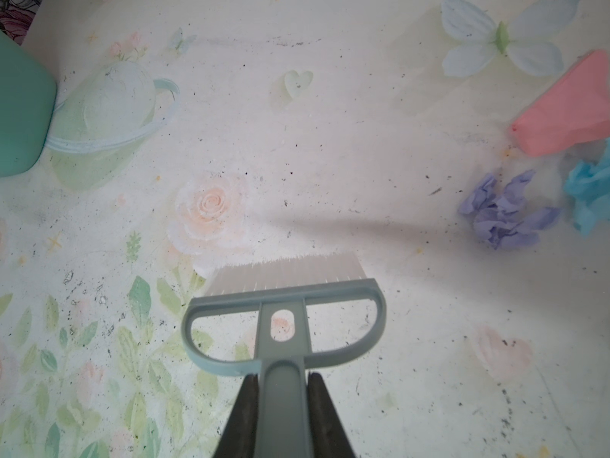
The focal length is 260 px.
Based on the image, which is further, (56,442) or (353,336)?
(56,442)

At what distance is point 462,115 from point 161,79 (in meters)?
0.364

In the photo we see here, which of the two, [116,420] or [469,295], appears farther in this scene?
[116,420]

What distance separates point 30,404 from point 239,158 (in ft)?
1.222

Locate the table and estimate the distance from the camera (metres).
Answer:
(360, 138), 0.259 metres

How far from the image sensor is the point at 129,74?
36.4 cm

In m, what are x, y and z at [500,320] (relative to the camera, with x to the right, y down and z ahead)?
(0.142, 0.063, 0.200)

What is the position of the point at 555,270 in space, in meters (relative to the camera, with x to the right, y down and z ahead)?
(0.180, 0.029, 0.201)

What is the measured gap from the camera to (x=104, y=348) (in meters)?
0.265

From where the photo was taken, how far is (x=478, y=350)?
0.197 metres

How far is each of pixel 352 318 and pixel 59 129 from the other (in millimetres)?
497

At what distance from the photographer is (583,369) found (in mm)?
184

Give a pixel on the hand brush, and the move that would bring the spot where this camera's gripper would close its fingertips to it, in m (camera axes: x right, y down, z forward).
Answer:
[283,302], offset (-0.001, -0.024, 0.024)

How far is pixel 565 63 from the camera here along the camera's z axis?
237 mm

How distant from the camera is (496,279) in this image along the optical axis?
0.207m

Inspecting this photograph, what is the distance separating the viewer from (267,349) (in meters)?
0.095

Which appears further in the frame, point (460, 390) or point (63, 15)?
point (63, 15)

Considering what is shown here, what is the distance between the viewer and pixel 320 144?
0.267 meters

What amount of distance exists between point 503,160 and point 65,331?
48.8 cm
